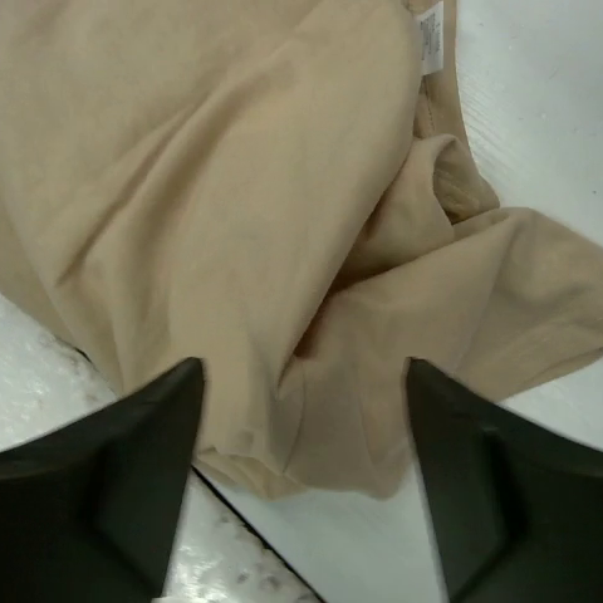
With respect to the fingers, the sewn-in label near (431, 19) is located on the right.
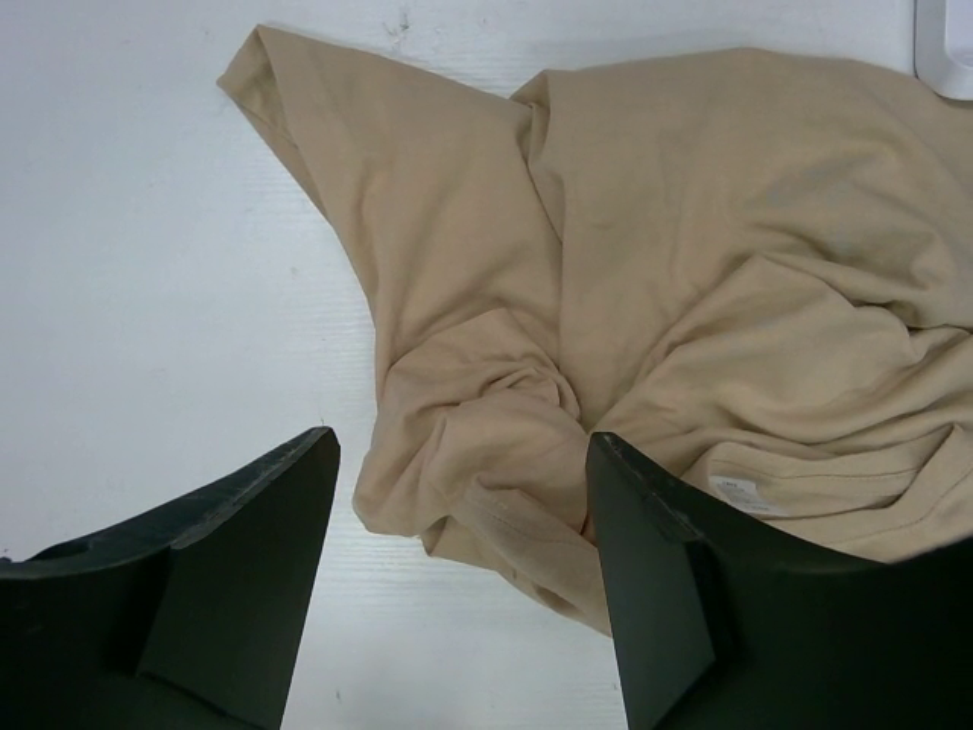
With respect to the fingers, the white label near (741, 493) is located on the right.
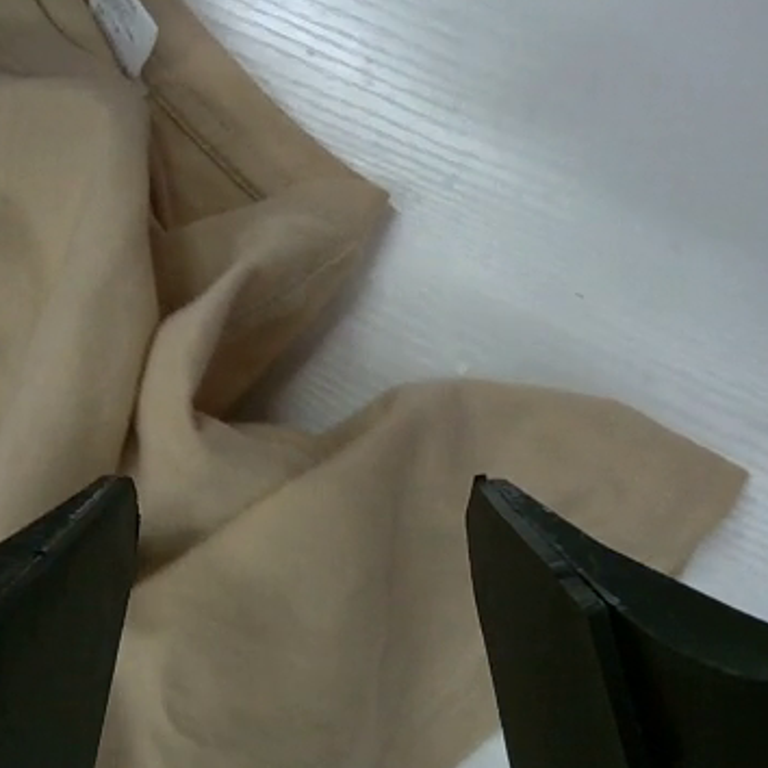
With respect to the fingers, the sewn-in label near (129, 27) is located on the left.
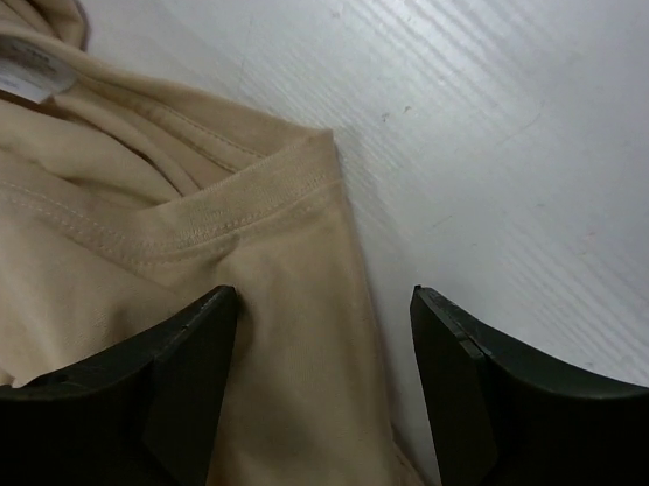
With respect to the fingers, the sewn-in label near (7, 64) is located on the left.
